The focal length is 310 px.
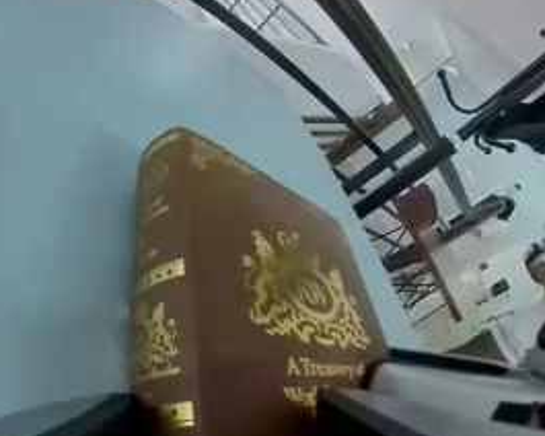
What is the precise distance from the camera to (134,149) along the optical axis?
7.58 inches

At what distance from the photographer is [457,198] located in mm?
1865

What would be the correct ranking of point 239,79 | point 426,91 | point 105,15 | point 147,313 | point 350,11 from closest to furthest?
1. point 147,313
2. point 105,15
3. point 239,79
4. point 350,11
5. point 426,91

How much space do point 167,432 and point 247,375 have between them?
0.124 feet

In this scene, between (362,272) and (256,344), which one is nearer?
(256,344)

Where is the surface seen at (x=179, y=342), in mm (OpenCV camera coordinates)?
(-34, 47, 107)

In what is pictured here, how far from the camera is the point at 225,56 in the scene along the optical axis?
0.527 meters

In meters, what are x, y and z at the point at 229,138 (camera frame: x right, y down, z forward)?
(-0.044, -0.084, 0.318)

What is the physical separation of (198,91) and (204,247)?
265 mm

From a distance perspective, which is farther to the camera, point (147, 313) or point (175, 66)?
point (175, 66)

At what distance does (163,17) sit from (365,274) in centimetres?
48.8

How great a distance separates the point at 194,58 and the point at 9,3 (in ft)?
0.824

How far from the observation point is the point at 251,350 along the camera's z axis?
0.391 feet

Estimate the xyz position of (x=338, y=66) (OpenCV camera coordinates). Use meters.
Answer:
(0.620, -1.372, 2.698)

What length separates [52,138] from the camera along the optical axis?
14.3cm

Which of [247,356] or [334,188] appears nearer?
[247,356]

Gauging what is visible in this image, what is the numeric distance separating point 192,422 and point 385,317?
0.329 metres

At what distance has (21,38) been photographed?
0.165m

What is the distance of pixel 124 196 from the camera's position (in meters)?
0.162

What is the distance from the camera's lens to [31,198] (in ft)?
0.378

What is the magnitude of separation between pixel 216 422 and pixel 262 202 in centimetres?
11.4

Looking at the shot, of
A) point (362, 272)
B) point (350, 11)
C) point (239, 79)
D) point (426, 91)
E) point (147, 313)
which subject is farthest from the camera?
point (426, 91)

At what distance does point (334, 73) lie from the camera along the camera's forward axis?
8.935ft
